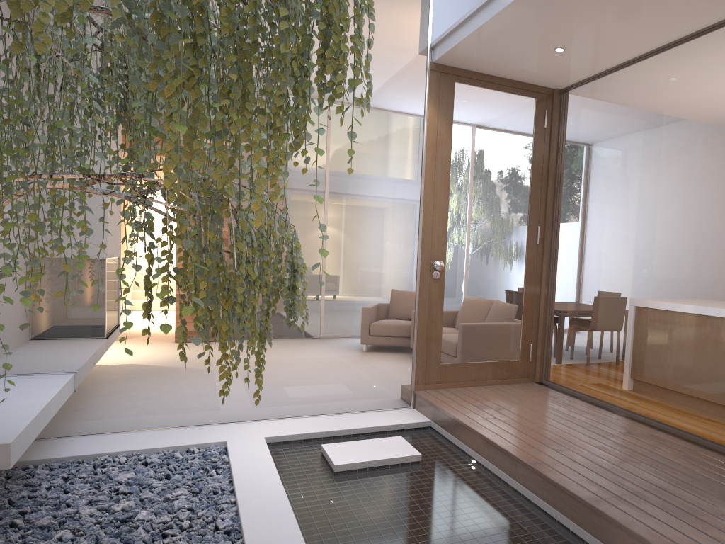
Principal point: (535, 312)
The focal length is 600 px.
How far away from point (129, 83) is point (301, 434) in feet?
7.64

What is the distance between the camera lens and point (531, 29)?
369cm

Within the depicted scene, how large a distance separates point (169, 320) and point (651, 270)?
3.09m

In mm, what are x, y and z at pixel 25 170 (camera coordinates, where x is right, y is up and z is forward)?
(-1128, 315, 1322)

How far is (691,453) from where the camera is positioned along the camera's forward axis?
10.9 feet

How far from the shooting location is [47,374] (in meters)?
3.47

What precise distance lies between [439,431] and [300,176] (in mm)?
1997

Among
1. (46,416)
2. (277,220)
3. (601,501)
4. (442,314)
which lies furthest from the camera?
(442,314)

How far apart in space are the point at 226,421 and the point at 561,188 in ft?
9.84

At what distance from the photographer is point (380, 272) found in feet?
14.3

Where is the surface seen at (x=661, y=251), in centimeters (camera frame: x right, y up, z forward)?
(85, 40, 386)

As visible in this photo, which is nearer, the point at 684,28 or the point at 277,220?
the point at 277,220

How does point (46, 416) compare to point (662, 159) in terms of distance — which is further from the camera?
point (662, 159)

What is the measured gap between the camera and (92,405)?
3592 millimetres

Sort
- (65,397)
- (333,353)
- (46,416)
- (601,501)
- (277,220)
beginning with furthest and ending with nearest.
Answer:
(333,353) → (65,397) → (46,416) → (601,501) → (277,220)

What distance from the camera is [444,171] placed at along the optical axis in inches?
178

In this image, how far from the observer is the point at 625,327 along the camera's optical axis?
13.7ft

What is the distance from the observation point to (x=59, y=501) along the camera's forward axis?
108 inches

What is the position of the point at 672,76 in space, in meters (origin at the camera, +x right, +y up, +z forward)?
(0.88, 1.50, 3.79)

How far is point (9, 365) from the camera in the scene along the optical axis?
2.24m

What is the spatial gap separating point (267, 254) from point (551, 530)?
5.58ft

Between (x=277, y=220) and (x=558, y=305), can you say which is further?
(x=558, y=305)

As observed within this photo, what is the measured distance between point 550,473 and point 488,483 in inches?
19.4
